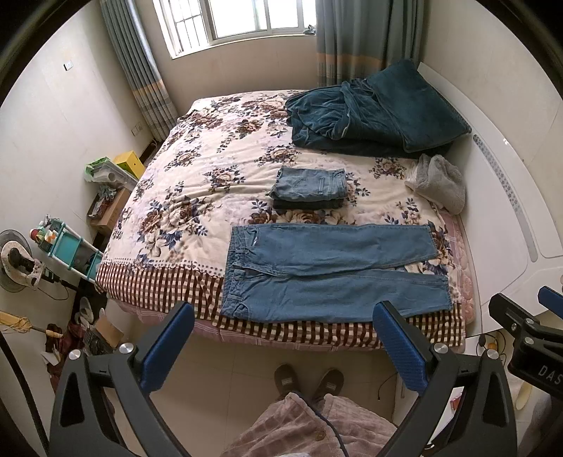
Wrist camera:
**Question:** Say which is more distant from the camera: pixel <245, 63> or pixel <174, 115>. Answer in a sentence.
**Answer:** Pixel <174, 115> sits farther back.

